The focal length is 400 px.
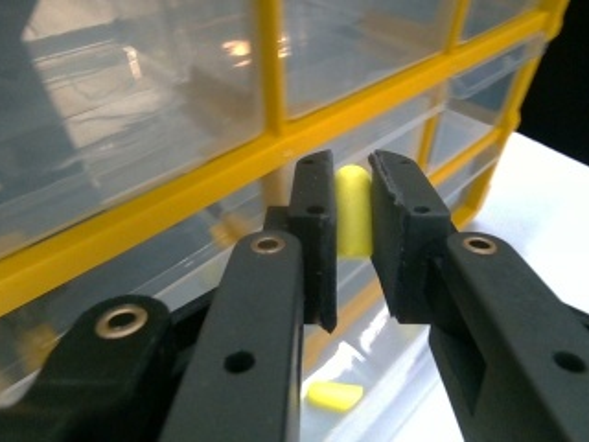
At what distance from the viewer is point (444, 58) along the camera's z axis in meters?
0.214

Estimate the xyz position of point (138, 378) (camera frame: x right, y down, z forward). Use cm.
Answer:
(-2.0, 2.1, 5.4)

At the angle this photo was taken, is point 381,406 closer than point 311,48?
No

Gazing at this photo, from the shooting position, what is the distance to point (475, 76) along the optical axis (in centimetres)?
23.7

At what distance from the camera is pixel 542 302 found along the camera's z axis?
6.0 centimetres

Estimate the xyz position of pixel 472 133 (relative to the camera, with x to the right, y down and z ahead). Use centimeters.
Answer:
(14.0, -6.9, 30.4)

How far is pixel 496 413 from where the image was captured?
55 mm

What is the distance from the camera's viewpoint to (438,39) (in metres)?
0.207

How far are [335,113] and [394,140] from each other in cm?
6.0

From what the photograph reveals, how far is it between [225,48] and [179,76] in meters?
0.018

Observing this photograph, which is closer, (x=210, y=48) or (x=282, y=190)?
(x=210, y=48)

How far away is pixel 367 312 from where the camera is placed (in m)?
0.344

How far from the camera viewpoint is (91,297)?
5.69 inches

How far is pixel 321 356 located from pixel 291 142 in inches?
8.25

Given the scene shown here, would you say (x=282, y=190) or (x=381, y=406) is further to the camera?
(x=381, y=406)

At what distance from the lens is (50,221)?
0.122m

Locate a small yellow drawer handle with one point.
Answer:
(354, 210)
